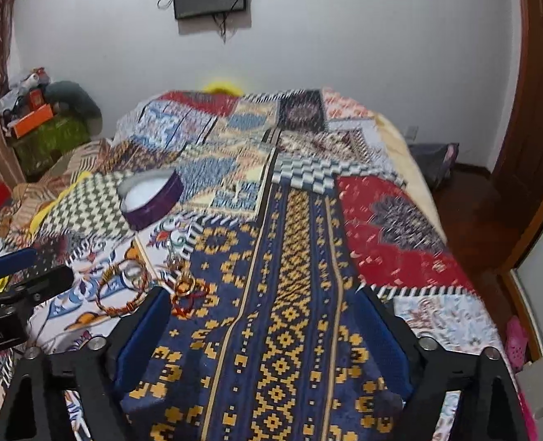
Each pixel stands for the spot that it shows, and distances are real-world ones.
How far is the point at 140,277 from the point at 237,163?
0.24 metres

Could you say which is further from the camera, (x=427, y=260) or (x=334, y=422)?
(x=427, y=260)

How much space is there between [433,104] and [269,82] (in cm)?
107.1

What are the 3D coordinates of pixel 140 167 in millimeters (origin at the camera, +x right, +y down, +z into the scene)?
(-272, -111, 474)

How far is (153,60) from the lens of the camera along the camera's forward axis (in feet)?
3.89

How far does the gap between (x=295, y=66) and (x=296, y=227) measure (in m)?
1.31

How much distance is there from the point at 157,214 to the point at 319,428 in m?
0.30

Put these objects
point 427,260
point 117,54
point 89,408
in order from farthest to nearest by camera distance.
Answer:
point 117,54
point 427,260
point 89,408

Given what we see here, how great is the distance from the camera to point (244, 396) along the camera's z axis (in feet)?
0.37

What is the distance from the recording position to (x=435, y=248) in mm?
230

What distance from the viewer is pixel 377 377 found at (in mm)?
138

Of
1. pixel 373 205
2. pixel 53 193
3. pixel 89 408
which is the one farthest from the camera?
pixel 53 193

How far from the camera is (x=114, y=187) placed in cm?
39.5

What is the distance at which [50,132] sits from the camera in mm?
1048

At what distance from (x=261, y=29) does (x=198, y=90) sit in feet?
1.71

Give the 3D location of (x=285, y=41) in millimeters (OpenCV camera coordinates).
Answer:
(86, -979, 1139)

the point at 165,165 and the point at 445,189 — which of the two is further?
the point at 445,189

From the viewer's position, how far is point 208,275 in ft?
0.67

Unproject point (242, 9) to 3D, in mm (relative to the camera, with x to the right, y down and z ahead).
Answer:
(-133, -1089, 970)

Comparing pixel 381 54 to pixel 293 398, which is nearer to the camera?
pixel 293 398

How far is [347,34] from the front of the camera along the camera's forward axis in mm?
1085

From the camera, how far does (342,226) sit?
0.898 feet

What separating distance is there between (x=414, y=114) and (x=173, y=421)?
1.79 m
